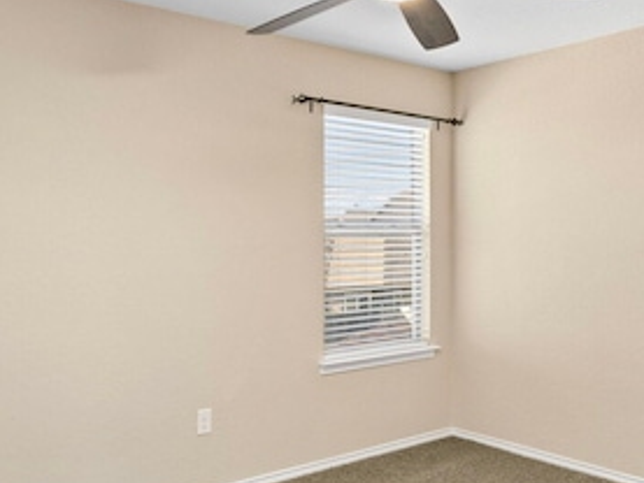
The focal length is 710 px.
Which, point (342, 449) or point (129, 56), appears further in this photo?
point (342, 449)

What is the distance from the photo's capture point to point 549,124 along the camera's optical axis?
4225mm

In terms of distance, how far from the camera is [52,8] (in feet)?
10.1

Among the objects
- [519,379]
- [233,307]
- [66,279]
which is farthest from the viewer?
[519,379]

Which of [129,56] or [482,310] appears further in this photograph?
[482,310]

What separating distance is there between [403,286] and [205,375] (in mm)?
1561

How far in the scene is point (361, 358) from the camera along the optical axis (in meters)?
4.26

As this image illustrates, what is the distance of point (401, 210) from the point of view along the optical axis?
4562mm

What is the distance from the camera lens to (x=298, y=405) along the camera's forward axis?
3985 mm

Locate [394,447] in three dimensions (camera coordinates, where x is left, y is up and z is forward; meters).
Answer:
(-0.44, -1.28, 4.44)

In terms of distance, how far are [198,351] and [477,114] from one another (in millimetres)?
2394

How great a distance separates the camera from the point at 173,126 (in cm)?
346

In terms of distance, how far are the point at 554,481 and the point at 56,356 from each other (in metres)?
2.68

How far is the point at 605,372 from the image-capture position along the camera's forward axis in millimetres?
3979

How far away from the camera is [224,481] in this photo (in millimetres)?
3681

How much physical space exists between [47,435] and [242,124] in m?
1.78

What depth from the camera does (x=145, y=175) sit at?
133 inches

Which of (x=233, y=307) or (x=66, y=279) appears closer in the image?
(x=66, y=279)

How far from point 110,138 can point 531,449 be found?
304cm

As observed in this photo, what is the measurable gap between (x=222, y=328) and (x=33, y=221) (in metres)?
1.10

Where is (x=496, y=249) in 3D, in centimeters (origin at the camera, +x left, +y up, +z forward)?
(-111, -5, 454)

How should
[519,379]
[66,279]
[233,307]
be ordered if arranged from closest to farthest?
[66,279]
[233,307]
[519,379]

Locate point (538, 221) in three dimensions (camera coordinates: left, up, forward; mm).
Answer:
(-1305, 124, 4313)
